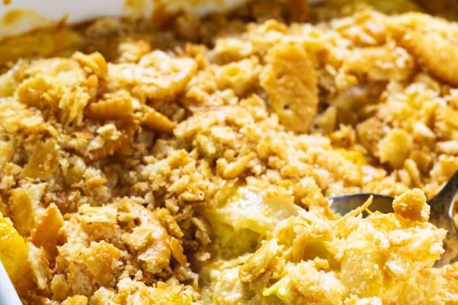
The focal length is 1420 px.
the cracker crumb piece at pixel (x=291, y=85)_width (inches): 0.6
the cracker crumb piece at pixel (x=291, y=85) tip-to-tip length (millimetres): 25
